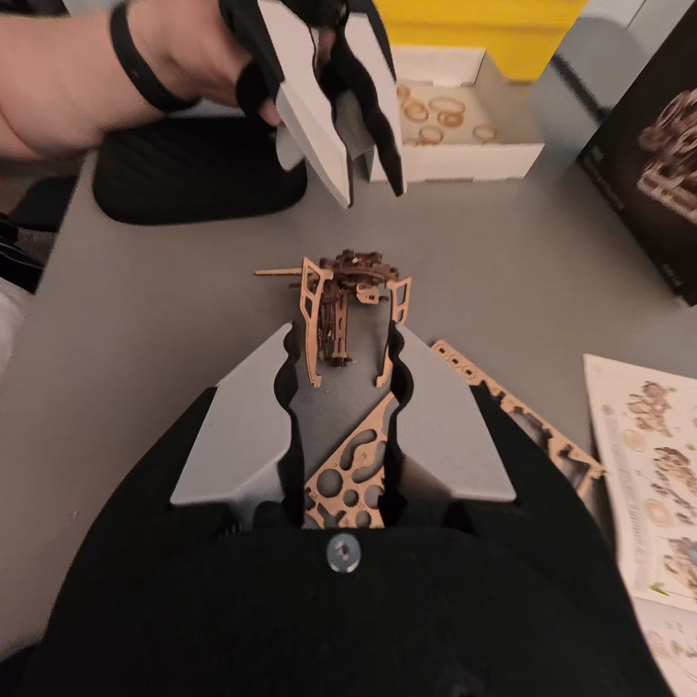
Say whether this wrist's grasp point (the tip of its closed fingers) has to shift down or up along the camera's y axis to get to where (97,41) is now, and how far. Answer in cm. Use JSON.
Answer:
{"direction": "up", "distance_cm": 22.0}

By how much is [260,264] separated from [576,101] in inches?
18.62

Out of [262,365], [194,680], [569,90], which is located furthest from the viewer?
[569,90]

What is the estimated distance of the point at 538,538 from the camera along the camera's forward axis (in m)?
0.056

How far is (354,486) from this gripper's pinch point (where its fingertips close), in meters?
0.100

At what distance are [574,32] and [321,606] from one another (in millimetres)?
788

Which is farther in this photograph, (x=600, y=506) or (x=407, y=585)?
(x=600, y=506)

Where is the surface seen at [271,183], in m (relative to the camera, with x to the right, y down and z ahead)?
(-0.069, -0.149, 0.264)

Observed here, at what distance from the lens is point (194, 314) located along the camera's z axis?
22.1cm

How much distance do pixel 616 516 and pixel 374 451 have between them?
14.9 cm

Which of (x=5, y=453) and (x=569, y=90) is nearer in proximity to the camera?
(x=5, y=453)

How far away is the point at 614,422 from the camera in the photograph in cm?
20.7

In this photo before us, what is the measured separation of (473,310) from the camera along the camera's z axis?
24.0cm

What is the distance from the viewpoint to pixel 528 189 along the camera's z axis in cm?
30.7

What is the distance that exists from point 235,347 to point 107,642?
0.184 meters

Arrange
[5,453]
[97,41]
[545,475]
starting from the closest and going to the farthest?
[545,475], [5,453], [97,41]

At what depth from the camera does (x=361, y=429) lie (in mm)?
191

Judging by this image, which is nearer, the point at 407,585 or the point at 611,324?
the point at 407,585

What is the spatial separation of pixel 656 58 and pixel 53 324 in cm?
52.7

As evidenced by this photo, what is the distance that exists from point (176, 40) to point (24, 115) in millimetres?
165

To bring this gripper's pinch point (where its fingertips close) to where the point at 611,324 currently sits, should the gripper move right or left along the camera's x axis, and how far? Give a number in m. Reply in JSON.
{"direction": "right", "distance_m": 0.221}

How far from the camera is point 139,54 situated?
0.721 feet

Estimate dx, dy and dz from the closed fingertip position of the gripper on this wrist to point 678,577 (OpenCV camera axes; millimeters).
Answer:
(188, 143, 12)

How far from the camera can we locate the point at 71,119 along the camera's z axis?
253 mm

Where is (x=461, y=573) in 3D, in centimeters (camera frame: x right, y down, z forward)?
(1.8, 3.7, 4.8)

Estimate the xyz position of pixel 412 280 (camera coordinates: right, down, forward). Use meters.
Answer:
(0.054, -0.058, 0.249)

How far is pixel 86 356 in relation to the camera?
0.663 feet
